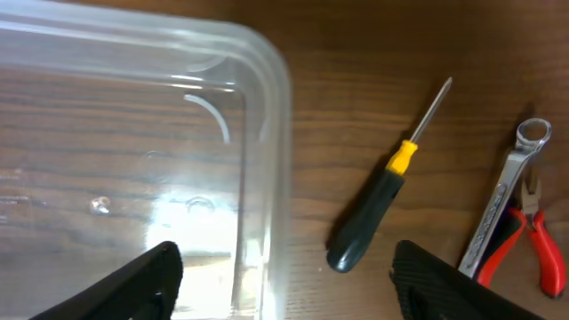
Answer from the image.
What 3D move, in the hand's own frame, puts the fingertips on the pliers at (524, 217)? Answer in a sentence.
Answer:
It's 17.9 cm right, 5.6 cm down and 10.4 cm forward.
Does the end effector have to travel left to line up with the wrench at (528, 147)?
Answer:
Nope
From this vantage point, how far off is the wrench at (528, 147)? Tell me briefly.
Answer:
Maybe 20.1 cm.
